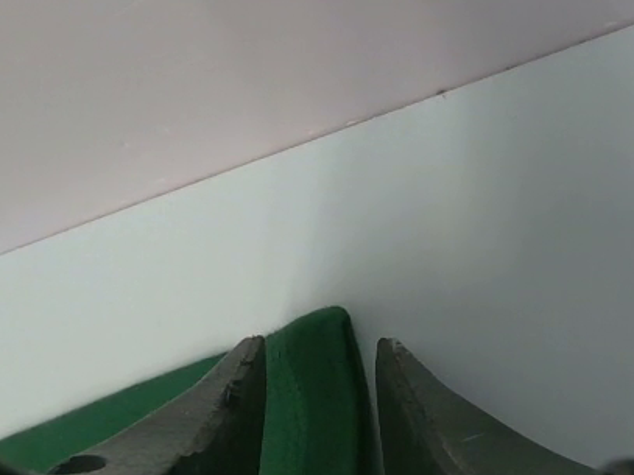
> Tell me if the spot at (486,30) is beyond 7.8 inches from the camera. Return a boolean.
false
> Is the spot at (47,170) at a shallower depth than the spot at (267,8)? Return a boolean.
false
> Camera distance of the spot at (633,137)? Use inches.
4.9 inches.
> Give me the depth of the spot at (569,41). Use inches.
About 5.3 inches from the camera.
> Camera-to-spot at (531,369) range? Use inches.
About 5.0 inches from the camera.
